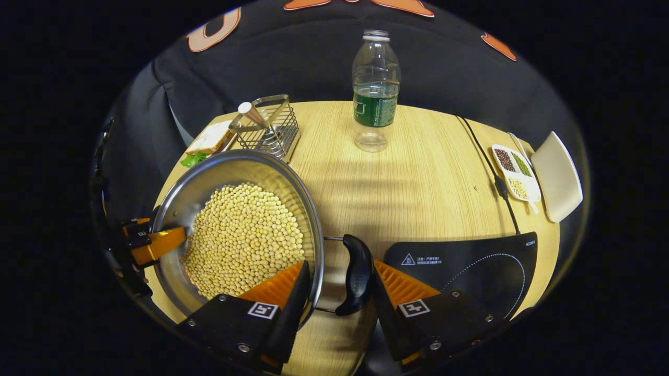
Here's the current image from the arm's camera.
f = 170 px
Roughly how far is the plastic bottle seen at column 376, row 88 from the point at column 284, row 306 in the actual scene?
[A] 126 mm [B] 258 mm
[B] 258 mm

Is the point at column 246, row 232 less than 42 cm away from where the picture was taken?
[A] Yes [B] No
[A] Yes

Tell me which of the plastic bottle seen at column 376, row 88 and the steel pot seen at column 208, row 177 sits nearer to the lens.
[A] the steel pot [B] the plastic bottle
[B] the plastic bottle

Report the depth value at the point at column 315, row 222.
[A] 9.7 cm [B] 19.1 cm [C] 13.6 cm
[C] 13.6 cm

